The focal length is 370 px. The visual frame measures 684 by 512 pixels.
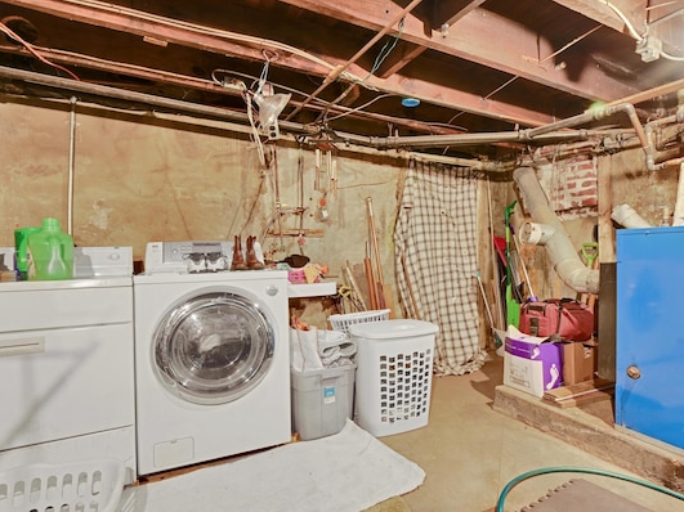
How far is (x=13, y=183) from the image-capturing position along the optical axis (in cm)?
237

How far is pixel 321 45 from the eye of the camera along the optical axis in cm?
212

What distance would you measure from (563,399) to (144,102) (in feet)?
10.5

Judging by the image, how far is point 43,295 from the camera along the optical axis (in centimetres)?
162

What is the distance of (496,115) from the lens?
2761 millimetres

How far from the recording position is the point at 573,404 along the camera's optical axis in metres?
2.23

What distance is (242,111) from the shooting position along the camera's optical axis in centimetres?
273

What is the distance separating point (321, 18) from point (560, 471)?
8.75ft

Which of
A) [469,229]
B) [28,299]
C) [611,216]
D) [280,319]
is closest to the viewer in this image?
[28,299]

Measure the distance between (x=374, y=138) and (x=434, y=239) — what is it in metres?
1.12

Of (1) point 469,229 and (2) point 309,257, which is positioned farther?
(1) point 469,229

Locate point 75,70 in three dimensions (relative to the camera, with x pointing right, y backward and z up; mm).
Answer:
(-1695, -2414, 1186)

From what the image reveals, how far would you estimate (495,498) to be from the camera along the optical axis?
1.68 meters

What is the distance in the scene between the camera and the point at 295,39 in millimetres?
2057

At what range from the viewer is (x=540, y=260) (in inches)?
148

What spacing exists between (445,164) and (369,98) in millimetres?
1151

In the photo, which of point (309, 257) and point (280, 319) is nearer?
point (280, 319)

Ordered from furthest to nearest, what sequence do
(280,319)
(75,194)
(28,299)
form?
1. (75,194)
2. (280,319)
3. (28,299)

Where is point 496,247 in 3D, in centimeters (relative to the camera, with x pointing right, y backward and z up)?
(168, -403, 9)

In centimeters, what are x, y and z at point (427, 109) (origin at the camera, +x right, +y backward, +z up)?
(74, -323, 127)

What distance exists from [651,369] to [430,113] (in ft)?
8.10

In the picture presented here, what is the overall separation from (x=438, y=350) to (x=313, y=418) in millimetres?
1711

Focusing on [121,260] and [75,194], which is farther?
[75,194]
